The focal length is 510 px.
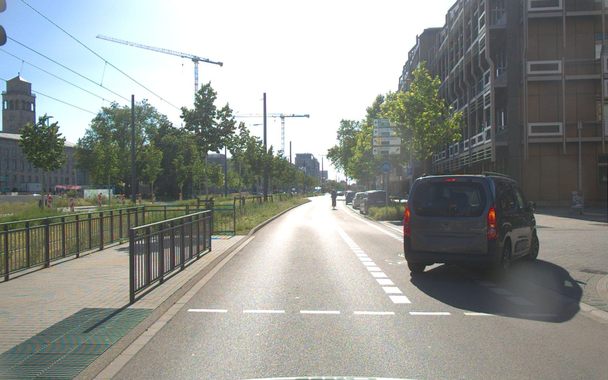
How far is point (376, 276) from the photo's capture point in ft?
29.9

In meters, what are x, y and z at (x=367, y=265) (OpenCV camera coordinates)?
(1.19, 1.51, 10.32)

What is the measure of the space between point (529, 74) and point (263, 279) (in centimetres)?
3289

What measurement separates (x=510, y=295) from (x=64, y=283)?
22.7 ft

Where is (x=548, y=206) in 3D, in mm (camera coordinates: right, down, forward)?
(16271, 1299, 34667)

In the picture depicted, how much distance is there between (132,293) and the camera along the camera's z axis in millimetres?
7471

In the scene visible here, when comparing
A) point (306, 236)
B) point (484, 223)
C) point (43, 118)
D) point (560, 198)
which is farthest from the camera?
point (560, 198)

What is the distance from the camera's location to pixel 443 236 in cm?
881

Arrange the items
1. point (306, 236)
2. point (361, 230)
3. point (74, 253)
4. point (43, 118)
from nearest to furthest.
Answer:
point (74, 253) → point (306, 236) → point (361, 230) → point (43, 118)

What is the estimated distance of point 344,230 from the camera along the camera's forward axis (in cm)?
1975

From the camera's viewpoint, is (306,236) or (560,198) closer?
(306,236)

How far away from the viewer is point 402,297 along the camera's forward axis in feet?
23.6

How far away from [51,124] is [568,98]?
33435mm

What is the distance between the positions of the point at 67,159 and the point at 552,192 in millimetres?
31852

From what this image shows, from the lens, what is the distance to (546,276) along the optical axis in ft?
30.0

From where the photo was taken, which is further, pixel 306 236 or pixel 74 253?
pixel 306 236

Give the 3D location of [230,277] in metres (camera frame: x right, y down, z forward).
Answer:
(-1.36, 1.49, 8.84)

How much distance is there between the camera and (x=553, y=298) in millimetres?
7396

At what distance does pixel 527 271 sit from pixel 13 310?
840 cm

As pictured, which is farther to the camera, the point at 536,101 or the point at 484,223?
the point at 536,101

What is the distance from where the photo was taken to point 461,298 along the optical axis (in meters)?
7.34

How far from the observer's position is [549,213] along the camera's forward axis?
28.1m

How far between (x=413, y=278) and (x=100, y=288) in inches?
201
